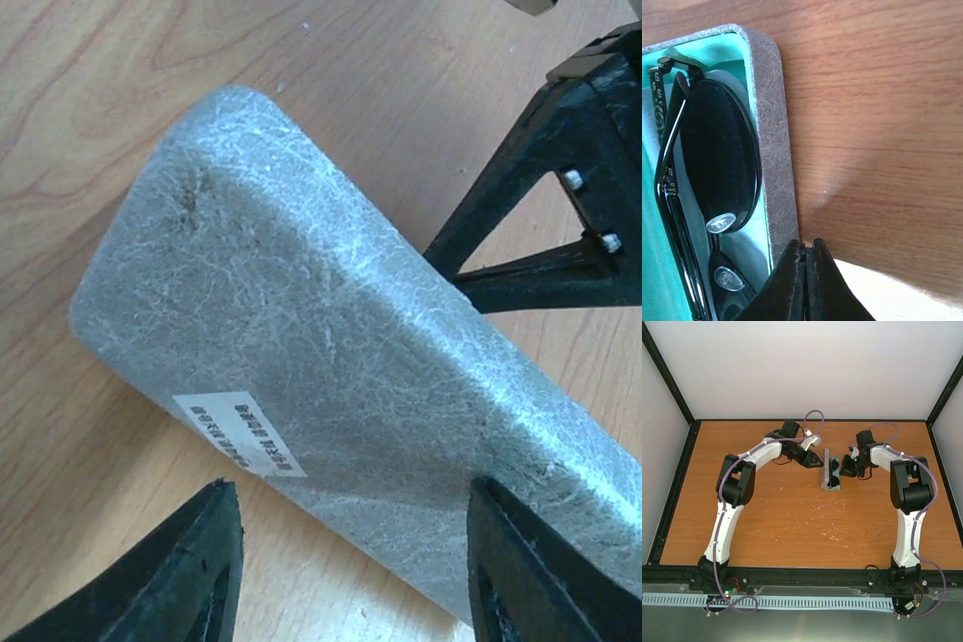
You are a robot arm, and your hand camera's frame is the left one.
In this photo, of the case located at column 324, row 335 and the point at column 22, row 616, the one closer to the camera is the case located at column 324, row 335.
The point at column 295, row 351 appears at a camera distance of 8.9 cm.
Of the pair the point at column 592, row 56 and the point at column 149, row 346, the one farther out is the point at column 592, row 56.
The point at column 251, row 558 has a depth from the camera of 13.8 cm.
